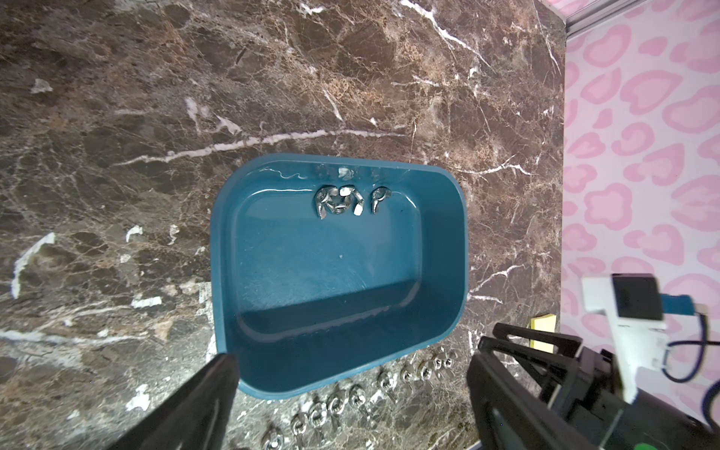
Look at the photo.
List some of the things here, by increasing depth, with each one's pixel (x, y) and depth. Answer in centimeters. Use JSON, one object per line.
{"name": "blue plastic bin", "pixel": [303, 302], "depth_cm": 24.8}
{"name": "small shiny metal part", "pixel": [322, 196], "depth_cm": 25.0}
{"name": "small shiny metal part", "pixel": [299, 423], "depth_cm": 25.1}
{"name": "small shiny metal part", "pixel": [337, 204], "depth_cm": 25.7}
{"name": "small shiny metal part", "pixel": [318, 413], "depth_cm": 26.0}
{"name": "small shiny metal part", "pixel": [336, 402], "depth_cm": 27.0}
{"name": "small shiny metal part", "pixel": [357, 397], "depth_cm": 28.2}
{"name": "small shiny metal part", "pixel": [380, 194], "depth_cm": 28.5}
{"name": "small shiny metal part", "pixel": [386, 383], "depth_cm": 30.2}
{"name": "small shiny metal part", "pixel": [425, 371], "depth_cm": 33.3}
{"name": "yellow block", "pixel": [547, 322], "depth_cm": 48.2}

